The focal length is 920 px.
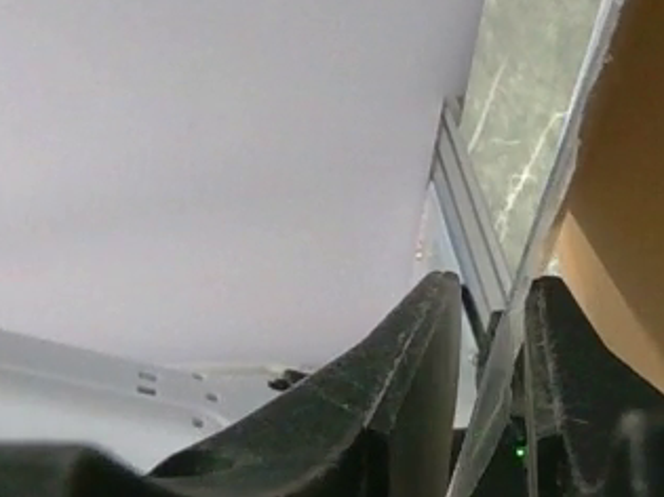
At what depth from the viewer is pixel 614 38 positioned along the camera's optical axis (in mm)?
388

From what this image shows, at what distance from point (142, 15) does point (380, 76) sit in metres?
0.162

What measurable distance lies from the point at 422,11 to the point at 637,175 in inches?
11.37

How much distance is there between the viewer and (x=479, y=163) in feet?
1.991

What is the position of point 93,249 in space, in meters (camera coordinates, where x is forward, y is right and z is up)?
(0.739, -0.173, 0.001)

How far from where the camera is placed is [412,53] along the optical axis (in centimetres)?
64.3

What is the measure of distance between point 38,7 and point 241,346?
355mm

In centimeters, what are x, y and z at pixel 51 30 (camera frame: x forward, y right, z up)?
(60.6, -17.0, 13.7)

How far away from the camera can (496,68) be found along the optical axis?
567mm

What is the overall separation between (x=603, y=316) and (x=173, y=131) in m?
0.366

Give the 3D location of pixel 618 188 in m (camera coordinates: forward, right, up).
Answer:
(0.390, 0.126, 0.026)

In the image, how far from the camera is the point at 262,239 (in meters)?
0.753

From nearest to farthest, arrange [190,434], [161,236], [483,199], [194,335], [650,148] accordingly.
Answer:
[650,148] < [190,434] < [483,199] < [161,236] < [194,335]

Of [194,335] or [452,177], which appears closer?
[452,177]

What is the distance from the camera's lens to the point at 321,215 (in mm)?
743

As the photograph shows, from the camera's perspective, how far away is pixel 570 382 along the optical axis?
9.2cm

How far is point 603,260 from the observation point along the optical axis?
1.341ft

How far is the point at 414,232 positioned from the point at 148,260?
208mm

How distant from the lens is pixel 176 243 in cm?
74.6

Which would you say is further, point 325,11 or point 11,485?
point 325,11

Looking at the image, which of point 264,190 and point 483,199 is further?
point 264,190

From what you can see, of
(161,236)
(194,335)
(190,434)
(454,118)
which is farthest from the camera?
(194,335)

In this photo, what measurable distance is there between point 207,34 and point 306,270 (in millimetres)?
239
